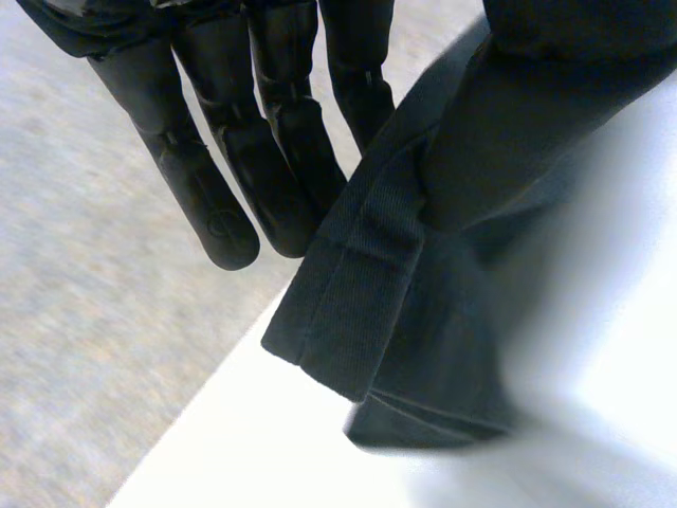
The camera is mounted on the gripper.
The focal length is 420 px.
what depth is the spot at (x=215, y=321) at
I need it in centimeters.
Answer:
63.3cm
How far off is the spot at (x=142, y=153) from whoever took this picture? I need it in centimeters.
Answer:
59.0cm
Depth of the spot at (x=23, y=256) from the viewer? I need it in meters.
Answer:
0.532m
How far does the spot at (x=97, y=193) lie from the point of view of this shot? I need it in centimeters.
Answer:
56.7cm
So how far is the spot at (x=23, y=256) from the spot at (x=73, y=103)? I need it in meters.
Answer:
0.214m
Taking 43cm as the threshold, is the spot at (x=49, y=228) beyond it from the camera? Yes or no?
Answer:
yes
